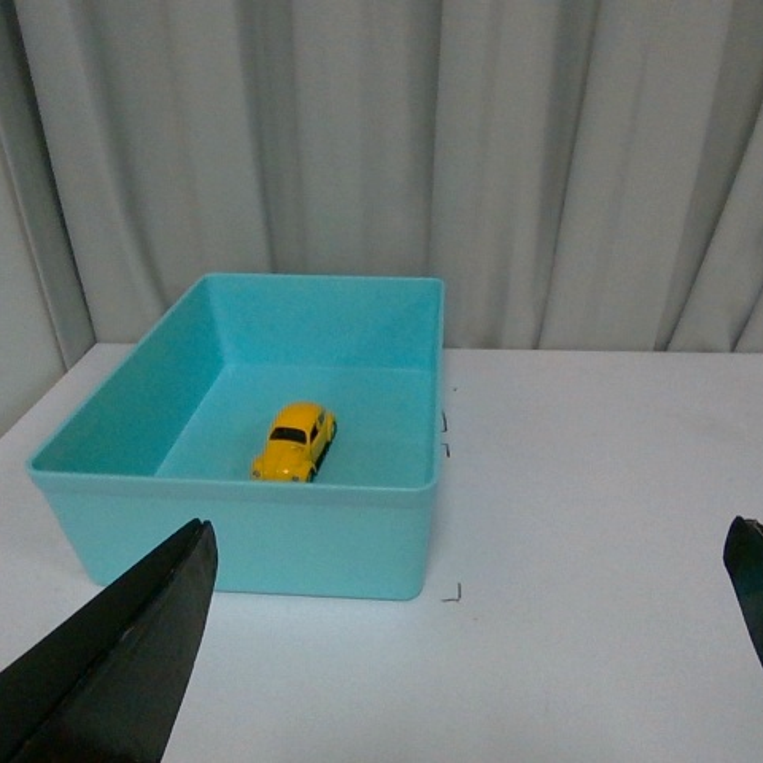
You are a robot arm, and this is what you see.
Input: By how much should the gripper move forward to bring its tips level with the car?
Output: 327 mm.
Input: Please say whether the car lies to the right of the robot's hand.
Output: No.
